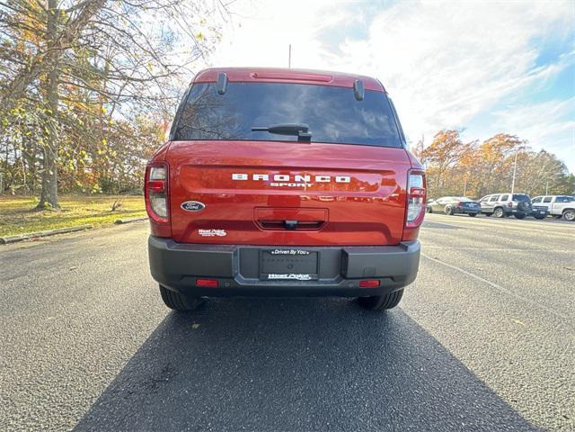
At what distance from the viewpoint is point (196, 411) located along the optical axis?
1566mm

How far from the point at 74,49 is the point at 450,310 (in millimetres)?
8540

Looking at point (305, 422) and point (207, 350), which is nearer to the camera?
point (305, 422)

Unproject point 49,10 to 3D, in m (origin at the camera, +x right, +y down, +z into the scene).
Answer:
(-5.09, -4.40, 5.89)

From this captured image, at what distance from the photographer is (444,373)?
1.98 metres

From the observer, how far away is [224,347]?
86.1 inches

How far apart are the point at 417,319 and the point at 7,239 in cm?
823

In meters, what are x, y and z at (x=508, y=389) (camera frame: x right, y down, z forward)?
(1.47, 1.15, 1.82)

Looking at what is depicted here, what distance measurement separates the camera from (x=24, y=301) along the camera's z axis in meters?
3.04

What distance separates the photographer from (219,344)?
2.23m

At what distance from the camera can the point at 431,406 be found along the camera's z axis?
167 cm

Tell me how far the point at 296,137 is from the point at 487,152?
57.8 m

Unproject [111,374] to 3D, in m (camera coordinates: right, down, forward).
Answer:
(-1.19, 1.08, 1.86)

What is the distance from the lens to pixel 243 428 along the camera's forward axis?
1.47 m

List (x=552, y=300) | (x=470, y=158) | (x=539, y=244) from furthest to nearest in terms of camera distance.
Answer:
(x=470, y=158)
(x=539, y=244)
(x=552, y=300)

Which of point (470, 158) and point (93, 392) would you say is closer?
point (93, 392)

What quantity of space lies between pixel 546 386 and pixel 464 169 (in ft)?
186

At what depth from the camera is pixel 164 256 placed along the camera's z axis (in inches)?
74.0

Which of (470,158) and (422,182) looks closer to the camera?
(422,182)

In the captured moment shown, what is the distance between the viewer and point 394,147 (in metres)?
2.14

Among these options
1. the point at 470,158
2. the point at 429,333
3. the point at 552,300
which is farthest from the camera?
the point at 470,158

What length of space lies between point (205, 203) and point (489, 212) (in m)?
25.2

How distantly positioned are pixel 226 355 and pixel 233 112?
6.11 feet
